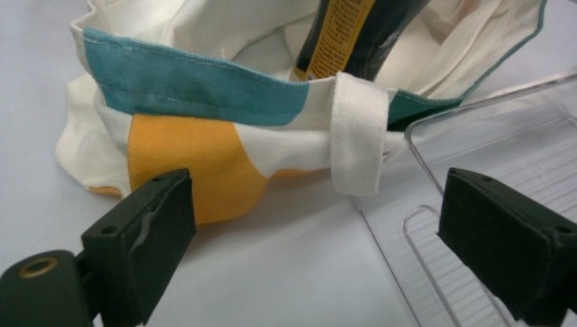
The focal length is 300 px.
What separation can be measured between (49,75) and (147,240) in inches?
8.26

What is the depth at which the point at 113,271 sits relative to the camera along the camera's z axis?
6.1 cm

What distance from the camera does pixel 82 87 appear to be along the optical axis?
0.621 ft

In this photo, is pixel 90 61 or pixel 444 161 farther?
pixel 444 161

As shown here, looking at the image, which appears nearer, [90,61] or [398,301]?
[90,61]

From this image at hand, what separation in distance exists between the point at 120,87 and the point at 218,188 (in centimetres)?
5.8

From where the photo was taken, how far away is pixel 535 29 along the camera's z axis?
16.1 cm

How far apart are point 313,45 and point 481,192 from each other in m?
0.131

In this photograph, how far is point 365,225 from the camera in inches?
7.68

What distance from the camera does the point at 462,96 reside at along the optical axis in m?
0.146

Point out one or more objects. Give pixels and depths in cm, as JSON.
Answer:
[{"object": "bag", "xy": [206, 123], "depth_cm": 12.2}]

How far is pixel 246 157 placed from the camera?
124mm

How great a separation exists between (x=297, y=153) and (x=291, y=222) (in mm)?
71

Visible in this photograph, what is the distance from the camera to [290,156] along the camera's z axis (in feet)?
0.427

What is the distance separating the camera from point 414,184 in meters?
0.217

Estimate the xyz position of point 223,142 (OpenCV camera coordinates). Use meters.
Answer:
(-0.026, -0.009, 0.120)

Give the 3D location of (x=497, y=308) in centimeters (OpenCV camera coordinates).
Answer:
(13.0, 9.1, 18.3)
